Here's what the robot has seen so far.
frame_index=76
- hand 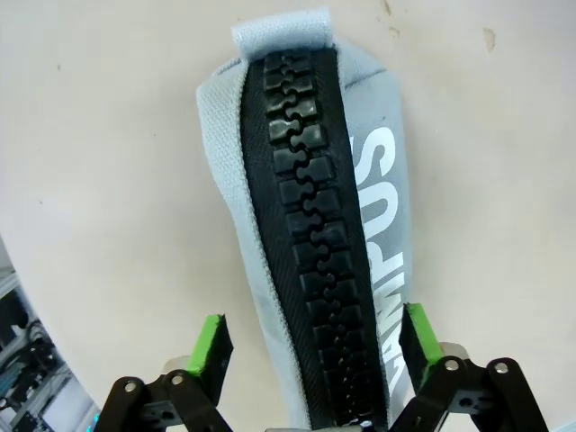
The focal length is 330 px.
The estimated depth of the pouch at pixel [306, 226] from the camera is 4 inches.
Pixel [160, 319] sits 8 inches from the camera.
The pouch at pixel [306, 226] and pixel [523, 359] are 10 inches apart.
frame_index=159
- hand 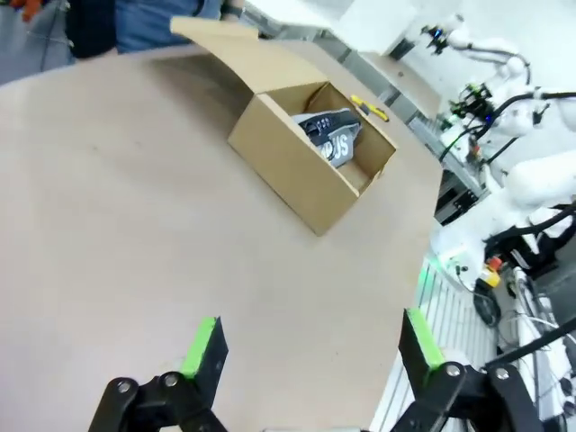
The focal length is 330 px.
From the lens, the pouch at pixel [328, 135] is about 17 inches away.
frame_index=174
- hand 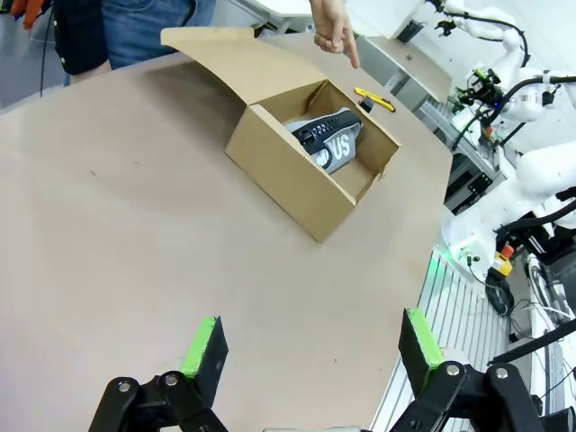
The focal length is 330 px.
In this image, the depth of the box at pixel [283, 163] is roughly 16 inches.
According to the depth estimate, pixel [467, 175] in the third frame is 80 inches from the camera.
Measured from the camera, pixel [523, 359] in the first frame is 8 inches away.
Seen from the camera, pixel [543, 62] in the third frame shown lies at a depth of 81 inches.
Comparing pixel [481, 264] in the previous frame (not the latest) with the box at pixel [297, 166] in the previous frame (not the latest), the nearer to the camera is the box at pixel [297, 166] in the previous frame (not the latest).
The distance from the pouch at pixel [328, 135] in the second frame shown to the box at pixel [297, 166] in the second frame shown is 3 inches.
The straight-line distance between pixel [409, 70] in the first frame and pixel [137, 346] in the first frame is 10 inches.
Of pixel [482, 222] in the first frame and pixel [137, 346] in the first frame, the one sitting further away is pixel [137, 346] in the first frame.
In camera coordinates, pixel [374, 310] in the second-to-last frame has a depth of 16 inches.
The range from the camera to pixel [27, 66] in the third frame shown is 49 inches.
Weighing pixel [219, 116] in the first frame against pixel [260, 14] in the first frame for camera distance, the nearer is pixel [219, 116] in the first frame.
